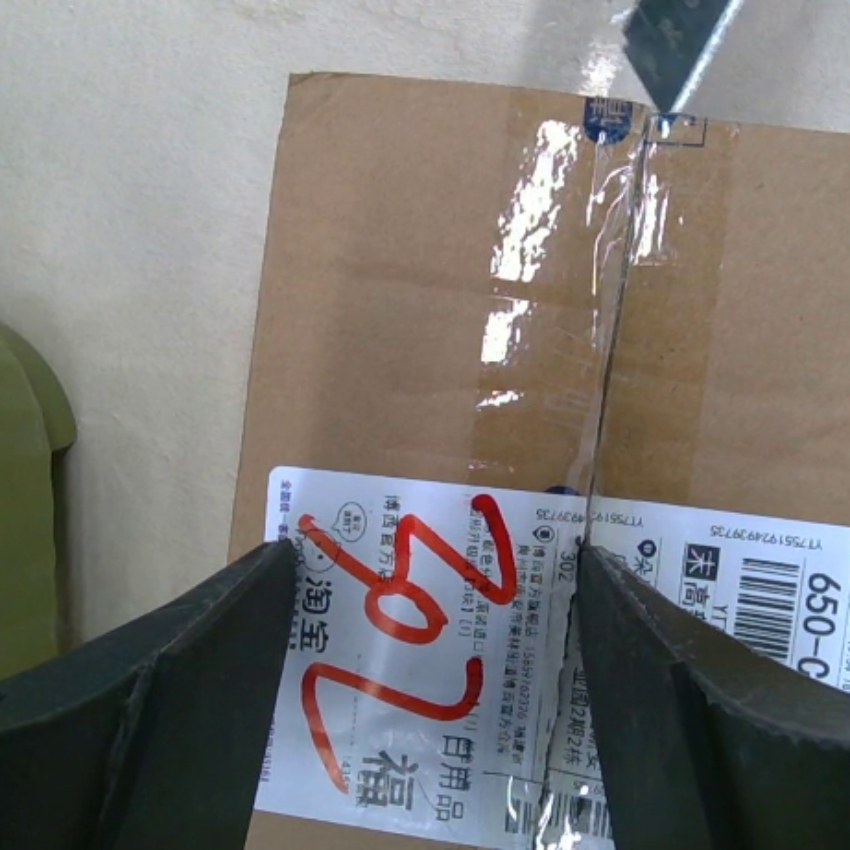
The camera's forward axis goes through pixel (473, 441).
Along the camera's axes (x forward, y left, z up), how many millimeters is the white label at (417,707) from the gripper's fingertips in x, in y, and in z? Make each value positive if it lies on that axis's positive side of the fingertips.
(1, 3, -31)
